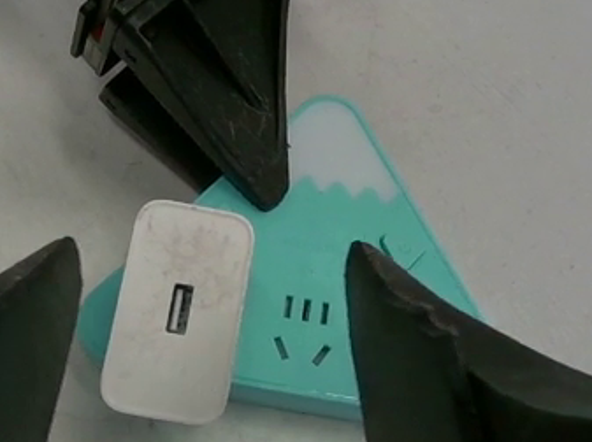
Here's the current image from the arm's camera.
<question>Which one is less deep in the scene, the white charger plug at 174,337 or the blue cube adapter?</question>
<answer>the white charger plug</answer>
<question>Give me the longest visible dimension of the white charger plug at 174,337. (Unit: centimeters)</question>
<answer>5.4 cm</answer>
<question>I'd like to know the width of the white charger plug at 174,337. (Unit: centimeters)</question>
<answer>3.1 cm</answer>
